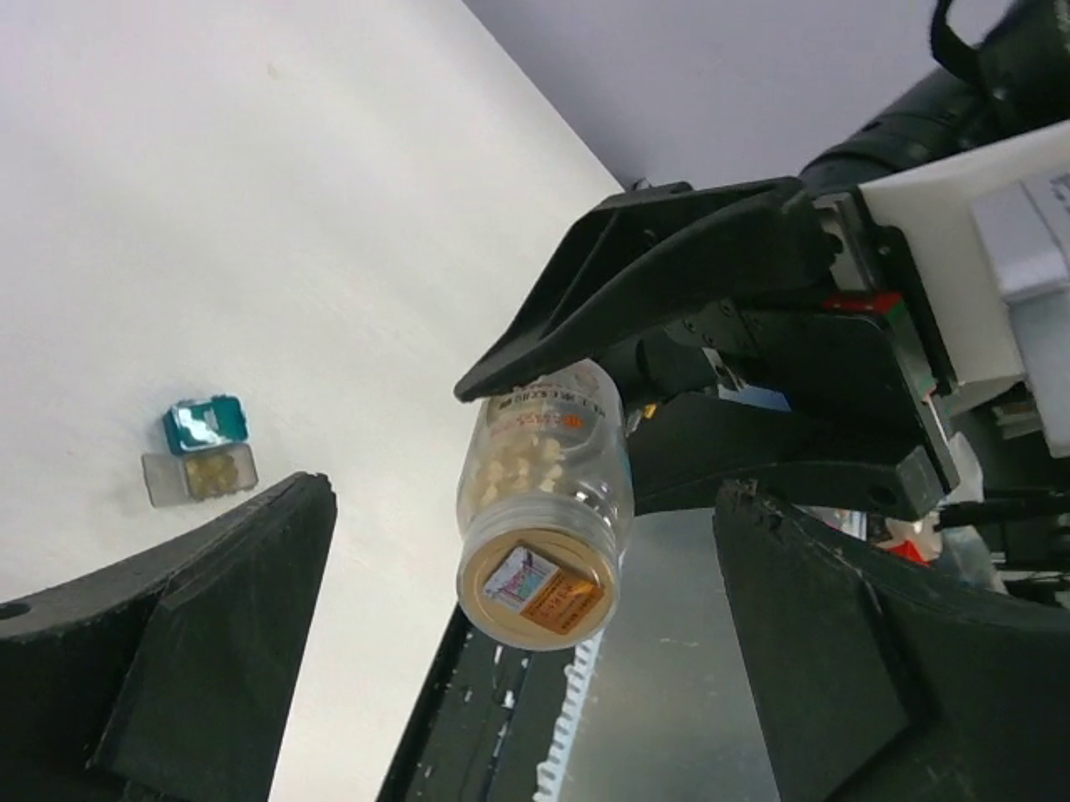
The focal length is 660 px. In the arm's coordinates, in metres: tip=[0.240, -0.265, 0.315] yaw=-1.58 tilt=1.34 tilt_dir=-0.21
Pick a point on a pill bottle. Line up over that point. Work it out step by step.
Pill bottle: pixel (544, 492)
Going straight down, the gripper lands at: (486, 496)
Gap right in the image ≈ 0.012 m
Gap up in the image ≈ 0.001 m
Image right, in the arm's axes = (cos(yaw), sin(yaw)) = (cos(-1.58), sin(-1.58)) = (-0.009, -1.000)
Image up, in the arm's axes = (-sin(yaw), cos(yaw)) = (1.000, -0.009)
Move = gap right × image right + gap up × image up = 0.012 × (-0.009, -1.000) + 0.001 × (1.000, -0.009) = (0.001, -0.012) m
Goal = tip + move = (0.240, -0.265) + (0.001, -0.012) = (0.241, -0.277) m
Length of the move = √(0.001² + (-0.012)²) = 0.012 m
Already lined up (within 0.02 m)? 0.012 < 0.02, so yes
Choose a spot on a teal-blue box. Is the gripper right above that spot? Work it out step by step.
Teal-blue box: pixel (194, 425)
Going straight down, the gripper lands at: (486, 496)
Gap right in the image ≈ -0.014 m
Gap up in the image ≈ 0.090 m
Image right, in the arm's axes = (cos(yaw), sin(yaw)) = (cos(-1.58), sin(-1.58)) = (-0.009, -1.000)
Image up, in the arm's axes = (-sin(yaw), cos(yaw)) = (1.000, -0.009)
Move = gap right × image right + gap up × image up = -0.014 × (-0.009, -1.000) + 0.090 × (1.000, -0.009) = (0.090, 0.013) m
Goal = tip + move = (0.240, -0.265) + (0.090, 0.013) = (0.330, -0.252) m
Length of the move = √(0.090² + 0.013²) = 0.091 m
Lined up (within 0.02 m)? 0.091 ≥ 0.02, so no
